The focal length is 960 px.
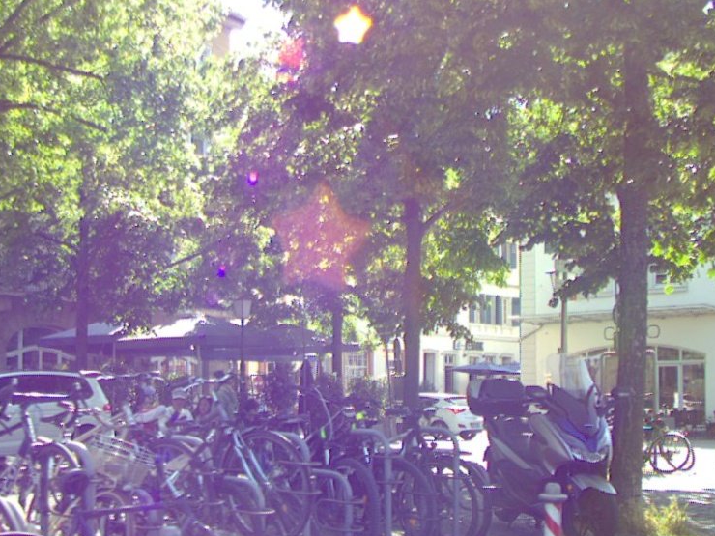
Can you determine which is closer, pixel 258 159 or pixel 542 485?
pixel 542 485

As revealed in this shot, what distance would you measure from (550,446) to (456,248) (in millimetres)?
8714

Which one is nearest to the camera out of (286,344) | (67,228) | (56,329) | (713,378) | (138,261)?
(138,261)

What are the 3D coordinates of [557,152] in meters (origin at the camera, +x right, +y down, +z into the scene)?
(1.64, -0.92, 8.71)

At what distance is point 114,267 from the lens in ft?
60.6

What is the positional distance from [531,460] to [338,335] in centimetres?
1785

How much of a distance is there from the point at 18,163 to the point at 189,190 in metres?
2.12

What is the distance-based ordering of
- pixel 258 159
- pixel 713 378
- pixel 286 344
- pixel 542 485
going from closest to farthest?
pixel 542 485 < pixel 258 159 < pixel 286 344 < pixel 713 378

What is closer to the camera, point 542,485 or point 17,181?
point 542,485

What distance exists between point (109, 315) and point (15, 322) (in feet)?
23.1

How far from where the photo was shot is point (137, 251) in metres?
18.4

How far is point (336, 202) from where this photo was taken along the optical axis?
10816mm

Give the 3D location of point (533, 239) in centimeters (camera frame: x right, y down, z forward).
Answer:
(167, -25, 993)

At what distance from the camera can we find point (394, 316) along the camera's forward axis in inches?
671

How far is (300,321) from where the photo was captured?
28.6 m

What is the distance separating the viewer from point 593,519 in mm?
7613

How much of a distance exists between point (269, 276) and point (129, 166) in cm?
1243

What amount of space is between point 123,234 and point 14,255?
2607mm

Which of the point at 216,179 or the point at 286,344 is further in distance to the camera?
the point at 286,344

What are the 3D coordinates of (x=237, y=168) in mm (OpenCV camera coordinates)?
(-1252, -984, 9932)

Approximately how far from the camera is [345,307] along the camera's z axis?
2465 centimetres

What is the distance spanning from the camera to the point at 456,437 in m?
6.99

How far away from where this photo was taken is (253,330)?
23.7 meters
